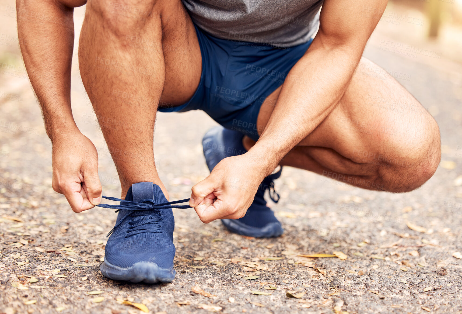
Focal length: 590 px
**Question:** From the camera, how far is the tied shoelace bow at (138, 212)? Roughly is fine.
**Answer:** About 827 mm.

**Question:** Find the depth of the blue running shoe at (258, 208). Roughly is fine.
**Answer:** Approximately 1042 mm.

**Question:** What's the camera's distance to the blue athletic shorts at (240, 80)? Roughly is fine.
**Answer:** It's roughly 937 mm from the lens.

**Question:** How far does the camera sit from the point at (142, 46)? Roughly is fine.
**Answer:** It's about 792 mm away.

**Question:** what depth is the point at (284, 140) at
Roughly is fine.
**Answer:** Around 820 mm.

